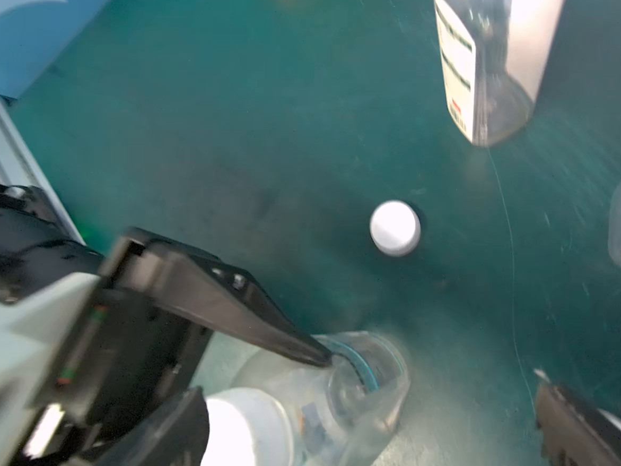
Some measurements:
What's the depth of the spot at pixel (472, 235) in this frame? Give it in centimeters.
26.7 centimeters
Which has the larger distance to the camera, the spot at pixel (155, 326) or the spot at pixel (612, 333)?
The spot at pixel (612, 333)
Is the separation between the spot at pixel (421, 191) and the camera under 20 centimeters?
Nope
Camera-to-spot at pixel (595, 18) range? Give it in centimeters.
26.7 centimeters
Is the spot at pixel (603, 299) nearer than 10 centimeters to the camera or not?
Nope
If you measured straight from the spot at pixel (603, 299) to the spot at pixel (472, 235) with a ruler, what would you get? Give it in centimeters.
9.6 centimeters
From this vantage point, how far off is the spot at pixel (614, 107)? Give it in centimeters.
24.5 centimeters
